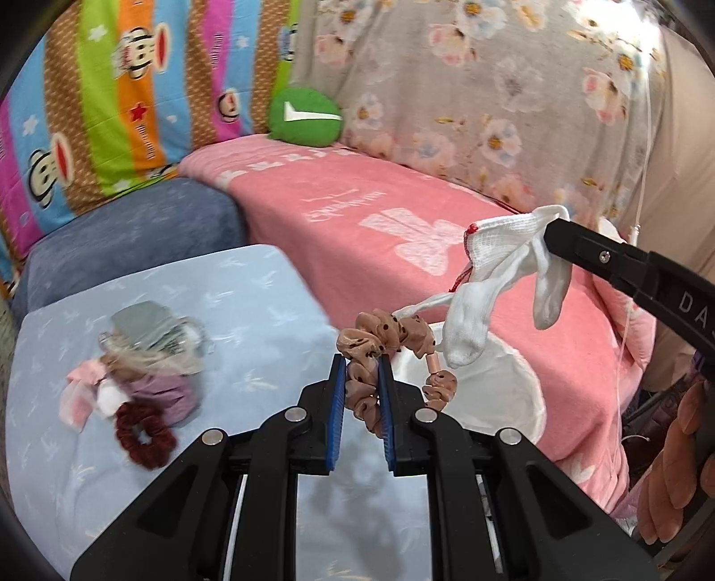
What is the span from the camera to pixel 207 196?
703 mm

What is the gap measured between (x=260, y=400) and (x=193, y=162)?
93.7 cm

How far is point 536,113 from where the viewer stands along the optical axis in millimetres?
639

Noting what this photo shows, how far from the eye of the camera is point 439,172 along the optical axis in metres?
1.008

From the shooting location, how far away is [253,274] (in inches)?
18.49

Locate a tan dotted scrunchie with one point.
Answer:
[389,349]

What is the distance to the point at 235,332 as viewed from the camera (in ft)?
1.202

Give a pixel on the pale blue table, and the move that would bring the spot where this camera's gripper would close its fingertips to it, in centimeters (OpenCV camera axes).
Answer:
(250, 304), offset (-18.1, -1.5, 28.2)

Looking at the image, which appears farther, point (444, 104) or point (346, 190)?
point (444, 104)

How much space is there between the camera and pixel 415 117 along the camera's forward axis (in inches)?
35.89

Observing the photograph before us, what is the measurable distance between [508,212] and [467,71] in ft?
1.798

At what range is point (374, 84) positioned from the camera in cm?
90.2

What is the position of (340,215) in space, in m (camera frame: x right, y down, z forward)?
(-0.051, -0.172, 0.597)

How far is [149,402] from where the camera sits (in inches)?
8.30

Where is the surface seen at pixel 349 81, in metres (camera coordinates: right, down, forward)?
(-0.065, -0.940, 0.958)

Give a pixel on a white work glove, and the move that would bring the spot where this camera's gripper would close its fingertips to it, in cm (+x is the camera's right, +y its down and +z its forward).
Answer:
[491,277], offset (7.0, -4.3, 0.7)

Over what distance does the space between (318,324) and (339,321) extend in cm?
21.3

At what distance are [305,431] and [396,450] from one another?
2.8 cm

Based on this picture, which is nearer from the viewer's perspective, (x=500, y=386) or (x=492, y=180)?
(x=500, y=386)

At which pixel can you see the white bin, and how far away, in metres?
(513,402), 0.397 metres

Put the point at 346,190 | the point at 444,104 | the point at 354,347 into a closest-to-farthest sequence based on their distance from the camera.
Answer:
the point at 354,347, the point at 346,190, the point at 444,104
